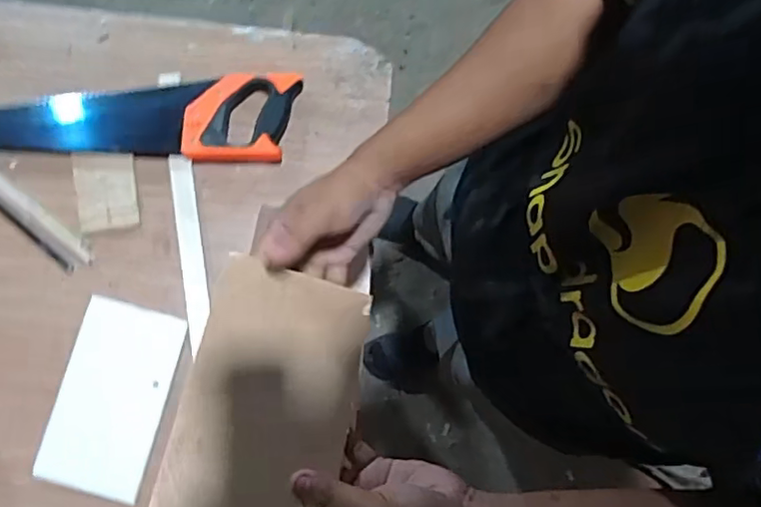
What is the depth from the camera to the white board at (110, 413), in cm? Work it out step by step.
Opposite edges: (140, 306), (82, 493)
Physical span across the view ~ 23.0 cm
Apparent span = sqrt((140 - 82)**2 + (493 - 306)**2) = 196 px
Focal length ~ 590 px
Depth = focal length * physical span / apparent span = 590 * 23.0 / 196 = 69.2 cm
